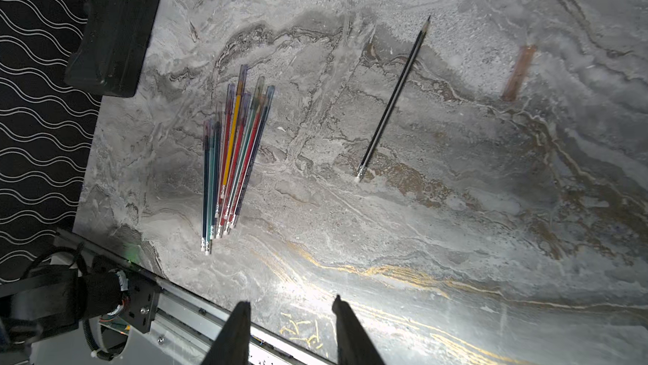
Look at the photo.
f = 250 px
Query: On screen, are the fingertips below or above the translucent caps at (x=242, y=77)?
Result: below
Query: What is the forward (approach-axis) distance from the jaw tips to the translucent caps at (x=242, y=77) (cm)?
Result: 34.4 cm
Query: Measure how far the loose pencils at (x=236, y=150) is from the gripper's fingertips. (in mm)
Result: 296 mm
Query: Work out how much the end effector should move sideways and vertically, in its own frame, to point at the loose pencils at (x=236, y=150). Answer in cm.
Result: left by 9.1 cm, then down by 4.3 cm
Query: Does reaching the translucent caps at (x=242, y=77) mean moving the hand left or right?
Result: left
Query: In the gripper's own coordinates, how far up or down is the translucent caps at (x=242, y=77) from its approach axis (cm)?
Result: up by 4.5 cm
